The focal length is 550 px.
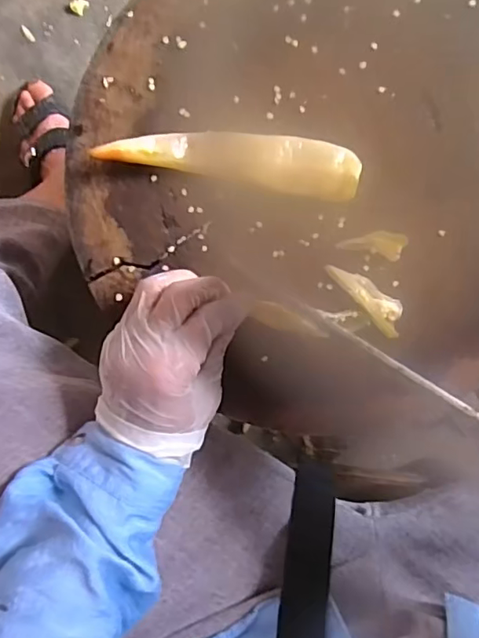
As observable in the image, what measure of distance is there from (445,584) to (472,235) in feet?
0.811

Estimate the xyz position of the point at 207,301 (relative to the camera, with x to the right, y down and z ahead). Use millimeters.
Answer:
(-19, -11, 338)

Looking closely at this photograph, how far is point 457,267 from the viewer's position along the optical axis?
0.375m

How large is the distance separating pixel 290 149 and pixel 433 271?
0.129 m

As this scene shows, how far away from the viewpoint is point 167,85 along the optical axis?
371 millimetres

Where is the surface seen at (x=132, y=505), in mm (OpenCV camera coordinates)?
(-63, 109, 329)

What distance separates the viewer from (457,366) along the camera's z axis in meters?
0.383

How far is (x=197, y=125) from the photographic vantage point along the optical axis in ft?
1.223

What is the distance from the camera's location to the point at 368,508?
1.438 feet

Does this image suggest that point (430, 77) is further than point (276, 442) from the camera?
No

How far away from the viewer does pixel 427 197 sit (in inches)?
14.73

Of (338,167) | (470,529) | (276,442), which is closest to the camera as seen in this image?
(338,167)

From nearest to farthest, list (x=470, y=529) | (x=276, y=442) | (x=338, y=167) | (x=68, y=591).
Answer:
(x=68, y=591) → (x=338, y=167) → (x=470, y=529) → (x=276, y=442)

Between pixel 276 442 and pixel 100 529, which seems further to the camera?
pixel 276 442

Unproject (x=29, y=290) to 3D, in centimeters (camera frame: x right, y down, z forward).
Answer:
(-19.2, -2.6, 50.4)

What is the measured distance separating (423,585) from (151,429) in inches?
9.20

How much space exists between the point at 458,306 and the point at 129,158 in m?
0.245

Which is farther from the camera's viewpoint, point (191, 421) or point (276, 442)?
point (276, 442)

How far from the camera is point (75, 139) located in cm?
38.0

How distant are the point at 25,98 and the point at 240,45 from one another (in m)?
0.469

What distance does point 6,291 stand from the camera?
0.405 meters

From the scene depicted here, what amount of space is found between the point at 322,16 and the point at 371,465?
0.587 meters

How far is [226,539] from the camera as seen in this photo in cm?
40.3
